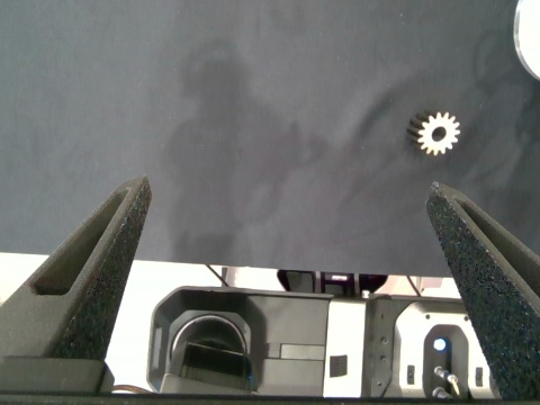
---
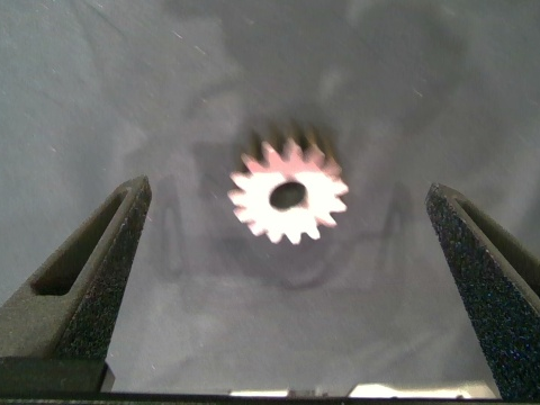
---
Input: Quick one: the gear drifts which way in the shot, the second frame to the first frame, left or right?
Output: Right.
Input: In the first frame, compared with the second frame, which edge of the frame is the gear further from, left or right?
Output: Left.
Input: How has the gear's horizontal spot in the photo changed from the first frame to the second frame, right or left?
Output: Left.
